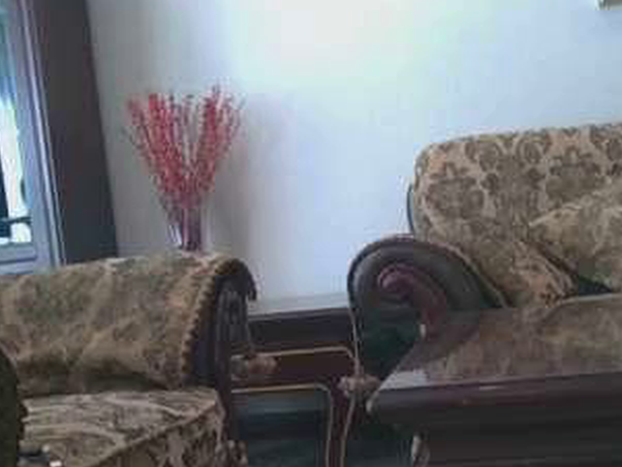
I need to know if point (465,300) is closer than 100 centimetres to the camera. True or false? false
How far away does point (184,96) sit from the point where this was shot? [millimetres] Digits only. 3088
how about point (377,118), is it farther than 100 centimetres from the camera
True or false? true
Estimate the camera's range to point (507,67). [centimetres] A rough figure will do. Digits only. 284
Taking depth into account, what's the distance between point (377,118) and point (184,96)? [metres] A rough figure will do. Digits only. 0.72
